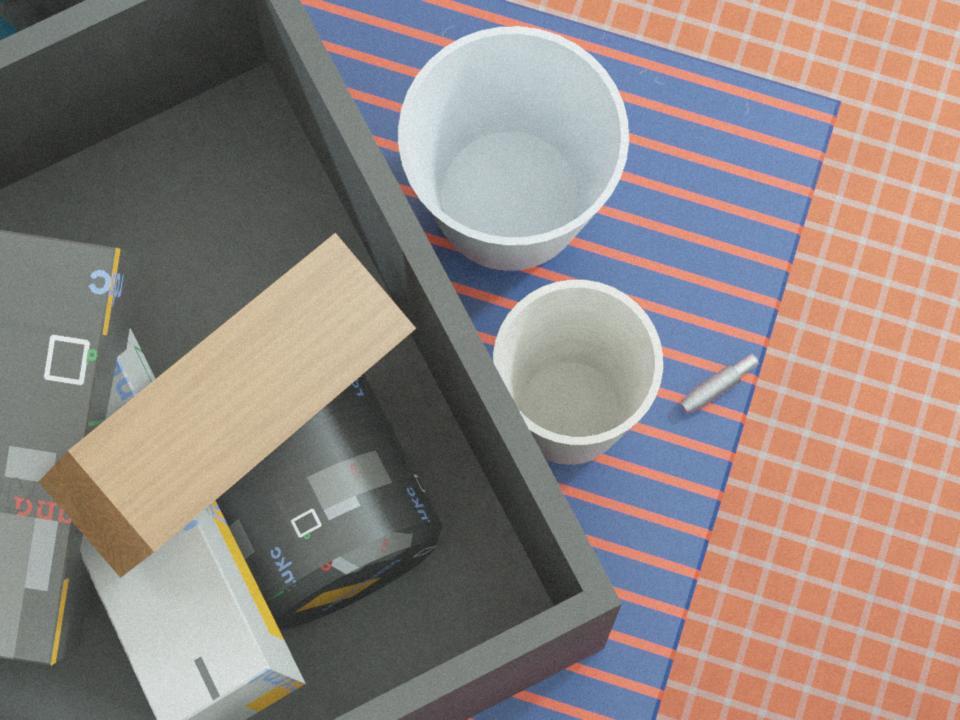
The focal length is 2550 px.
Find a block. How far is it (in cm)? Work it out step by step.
Location: (225, 405)
Edge pixels: (79, 528), (373, 279)
Size in the image = sqrt((373 - 79)^2 + (528 - 279)^2) = 385 px
True size ≈ 14.0 cm
Depth = focal length * true size / size in the image = 2550 * 14.0 / 385 = 92.7 cm
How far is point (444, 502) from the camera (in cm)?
105.1
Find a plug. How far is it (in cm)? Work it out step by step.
Location: (717, 385)
Edge pixels: (682, 408), (756, 358)
Size in the image = sqrt((756 - 682)^2 + (408 - 358)^2) = 89 px
True size ≈ 3.8 cm
Depth = focal length * true size / size in the image = 2550 * 3.8 / 89 = 108.9 cm
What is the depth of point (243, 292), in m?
1.073
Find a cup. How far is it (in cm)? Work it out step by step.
Location: (513, 143)
Edge pixels: (433, 217), (592, 58)
Size in the image = sqrt((592 - 433)^2 + (217 - 58)^2) = 225 px
True size ≈ 9.2 cm
Depth = focal length * true size / size in the image = 2550 * 9.2 / 225 = 104.3 cm
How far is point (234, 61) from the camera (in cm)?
107.9
